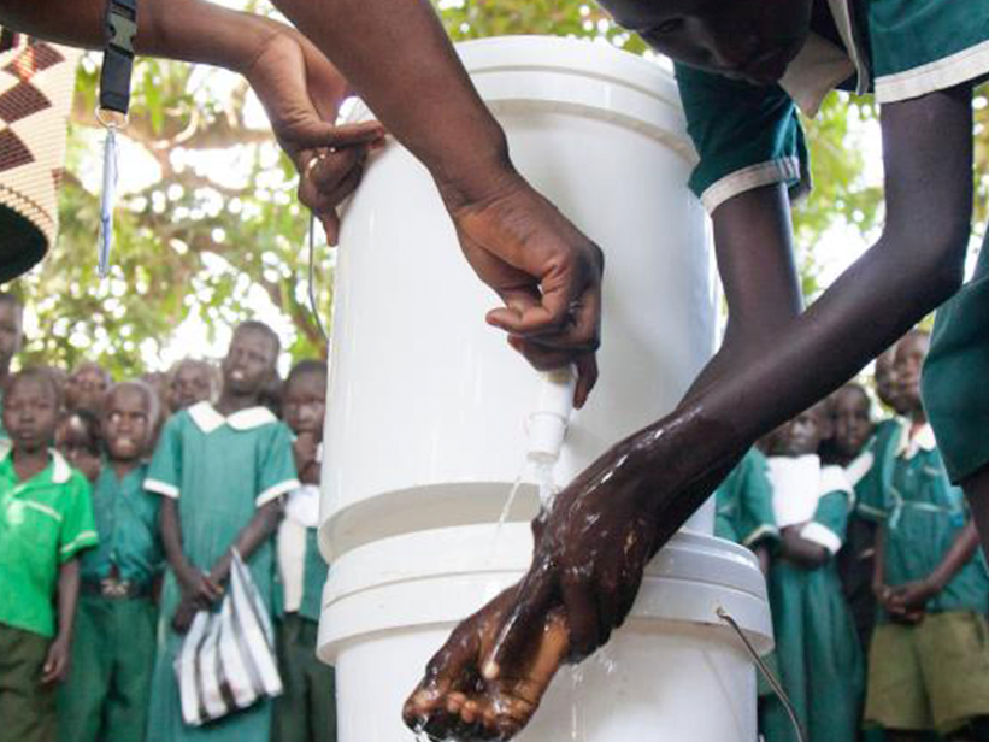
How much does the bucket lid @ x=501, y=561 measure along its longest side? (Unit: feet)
approximately 1.1 feet
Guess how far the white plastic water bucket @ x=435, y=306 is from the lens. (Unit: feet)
approximately 7.0 feet
